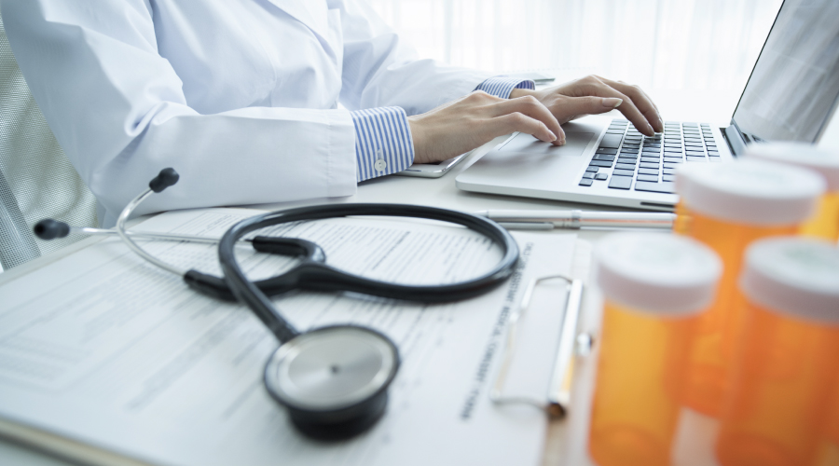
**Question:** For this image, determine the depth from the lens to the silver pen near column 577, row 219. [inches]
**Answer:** 14.0 inches or so.

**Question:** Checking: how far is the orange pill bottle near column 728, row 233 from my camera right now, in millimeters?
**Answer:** It's roughly 174 millimeters from the lens.

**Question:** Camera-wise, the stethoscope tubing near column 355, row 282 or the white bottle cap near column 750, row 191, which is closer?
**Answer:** The white bottle cap is closer.

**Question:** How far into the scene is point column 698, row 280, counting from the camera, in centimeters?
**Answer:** I'd estimate 14.9 centimeters.

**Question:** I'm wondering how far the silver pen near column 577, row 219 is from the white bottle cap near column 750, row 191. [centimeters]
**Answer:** I'd say 19.5 centimeters.

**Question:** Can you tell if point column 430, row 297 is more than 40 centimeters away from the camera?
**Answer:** No

